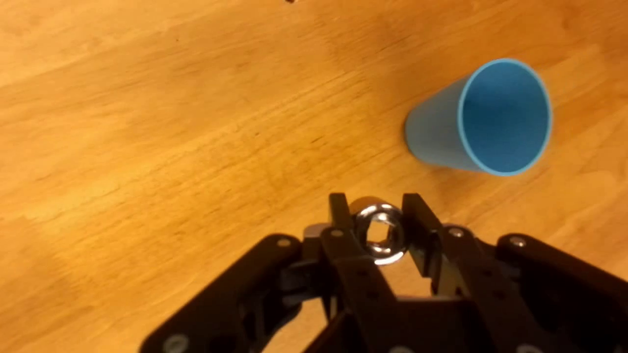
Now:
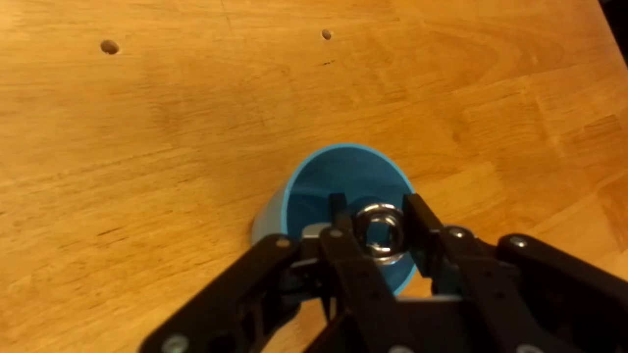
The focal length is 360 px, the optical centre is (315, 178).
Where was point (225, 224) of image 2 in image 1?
[387, 126]
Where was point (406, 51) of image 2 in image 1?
out of view
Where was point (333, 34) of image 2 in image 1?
out of view
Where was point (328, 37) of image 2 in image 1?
out of view
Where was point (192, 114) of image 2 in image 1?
[353, 43]
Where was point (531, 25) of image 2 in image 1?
out of view
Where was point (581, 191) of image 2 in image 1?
out of view
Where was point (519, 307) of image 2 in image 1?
on the gripper
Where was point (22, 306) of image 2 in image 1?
[283, 189]
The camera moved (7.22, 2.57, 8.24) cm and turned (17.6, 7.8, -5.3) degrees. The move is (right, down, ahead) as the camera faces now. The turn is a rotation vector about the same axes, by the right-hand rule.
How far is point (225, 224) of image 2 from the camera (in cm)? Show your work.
Match in image 1: (387, 126)
Lens distortion: small
Corrected for the turn = (387, 126) rotated by (-17.6, -7.8, 5.3) degrees = (336, 242)
Disparity in x = 336 − 225 = 111 px
Pixels from centre = 336 − 315 = 21 px
Depth = (focal length × move right − pixels from centre × move ahead) ÷ disparity = (360 × 7.22 − 21 × 8.24) ÷ 111 = (2599.2 − 173.04) ÷ 111 = 2426.16 ÷ 111 = 21.9 cm
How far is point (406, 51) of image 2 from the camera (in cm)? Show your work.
Match in image 1: out of view, so can't triangulate
Depth by eye ≈ 32.3 cm
